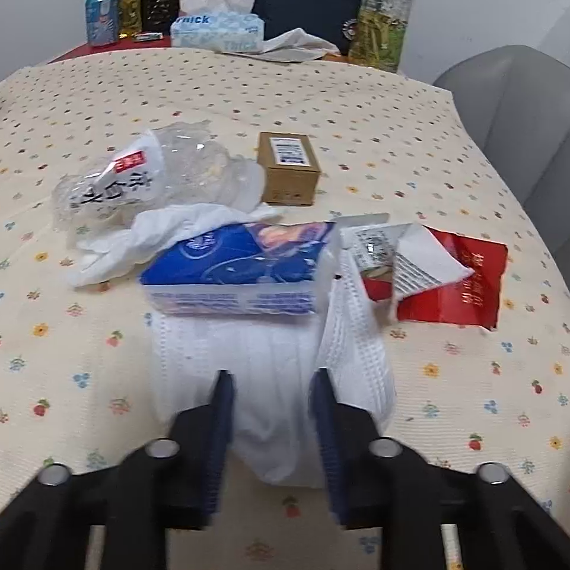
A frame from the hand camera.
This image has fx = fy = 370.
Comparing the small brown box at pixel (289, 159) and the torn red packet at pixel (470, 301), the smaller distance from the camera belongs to the torn red packet.
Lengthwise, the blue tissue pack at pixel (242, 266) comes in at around 74 millimetres.
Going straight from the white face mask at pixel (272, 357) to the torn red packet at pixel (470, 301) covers 104 millimetres.
